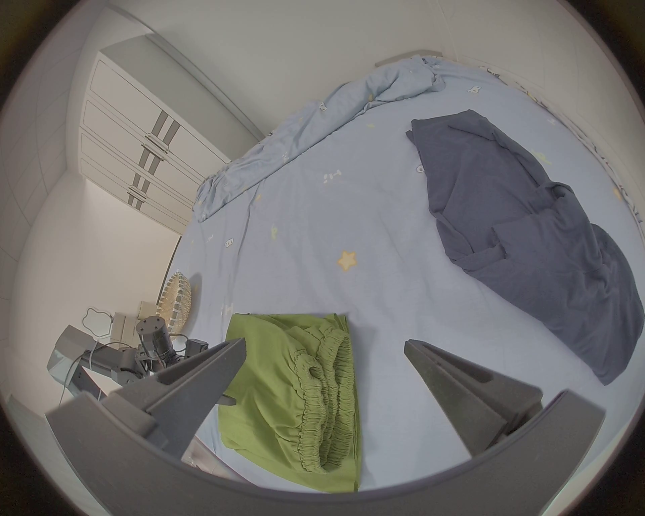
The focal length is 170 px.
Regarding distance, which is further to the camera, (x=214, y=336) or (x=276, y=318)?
(x=214, y=336)

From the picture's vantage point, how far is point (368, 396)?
0.182 m

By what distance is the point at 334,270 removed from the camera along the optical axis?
29.4 cm

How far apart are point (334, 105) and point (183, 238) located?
1255 millimetres

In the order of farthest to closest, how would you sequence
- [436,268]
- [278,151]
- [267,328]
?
[278,151]
[267,328]
[436,268]

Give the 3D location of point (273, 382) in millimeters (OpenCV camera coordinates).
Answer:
(-70, 178, 212)

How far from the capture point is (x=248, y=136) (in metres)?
1.316

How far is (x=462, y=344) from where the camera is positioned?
0.155 metres

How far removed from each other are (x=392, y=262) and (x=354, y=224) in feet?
0.345

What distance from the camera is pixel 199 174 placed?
3.949 ft

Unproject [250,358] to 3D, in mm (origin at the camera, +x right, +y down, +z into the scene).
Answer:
(-117, 165, 248)

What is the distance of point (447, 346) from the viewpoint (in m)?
0.163

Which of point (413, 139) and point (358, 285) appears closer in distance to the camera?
point (358, 285)

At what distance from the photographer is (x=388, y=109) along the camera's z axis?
0.437m

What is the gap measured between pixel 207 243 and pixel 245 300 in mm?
480

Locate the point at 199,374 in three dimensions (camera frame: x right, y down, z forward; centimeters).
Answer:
(-4.8, 4.5, 5.0)

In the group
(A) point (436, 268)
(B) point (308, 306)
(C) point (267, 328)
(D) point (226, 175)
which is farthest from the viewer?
(D) point (226, 175)

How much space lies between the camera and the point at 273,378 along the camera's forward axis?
21.5 centimetres

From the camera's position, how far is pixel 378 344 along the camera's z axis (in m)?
0.208

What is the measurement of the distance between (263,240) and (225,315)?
222mm

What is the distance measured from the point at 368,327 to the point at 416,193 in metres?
0.236

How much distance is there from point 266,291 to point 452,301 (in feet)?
1.087

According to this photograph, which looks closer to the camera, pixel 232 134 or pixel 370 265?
pixel 370 265
